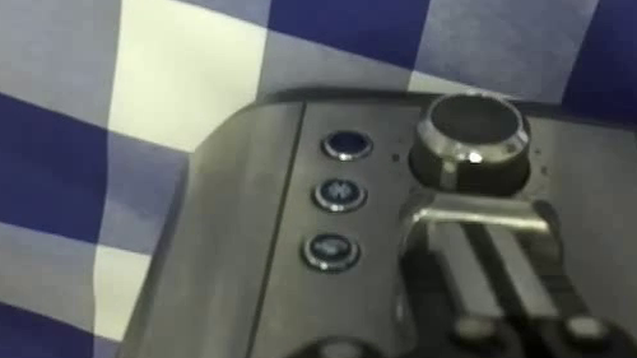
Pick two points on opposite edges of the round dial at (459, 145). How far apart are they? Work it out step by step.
True size ≈ 2.4 cm
Opposite edges: (413, 145), (528, 145)
Size in pixels = 528 − 413 = 115 px
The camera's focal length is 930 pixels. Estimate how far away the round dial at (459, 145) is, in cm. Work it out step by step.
Depth = focal length × true size ÷ size in pixels = 930 × 2.4 ÷ 115 = 19.4 cm
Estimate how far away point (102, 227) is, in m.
0.295
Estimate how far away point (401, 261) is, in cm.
17.8
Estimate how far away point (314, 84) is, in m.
0.257
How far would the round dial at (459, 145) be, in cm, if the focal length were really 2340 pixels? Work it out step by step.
Depth = focal length × true size ÷ size in pixels = 2340 × 2.4 ÷ 115 = 48.8 cm
